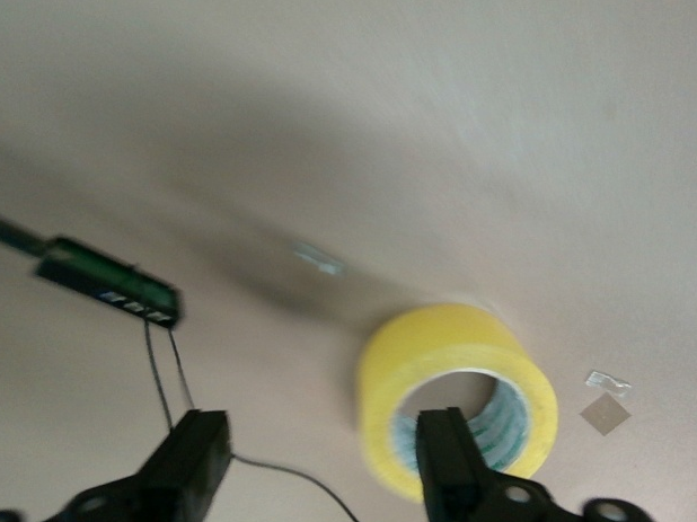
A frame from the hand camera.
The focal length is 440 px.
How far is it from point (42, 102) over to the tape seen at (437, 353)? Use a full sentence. From point (42, 102) to the tape seen at (437, 353) it is 235 mm.
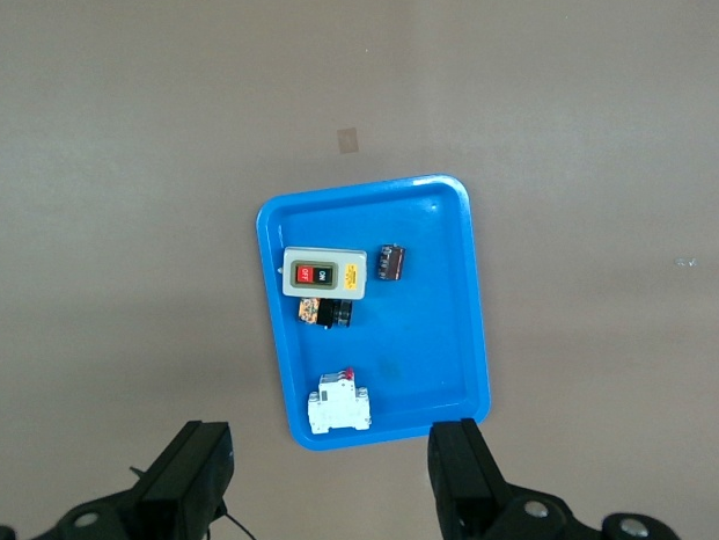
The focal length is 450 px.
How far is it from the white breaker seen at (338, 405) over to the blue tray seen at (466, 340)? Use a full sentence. From the white breaker seen at (338, 405) to the blue tray seen at (466, 340) it is 184 mm.
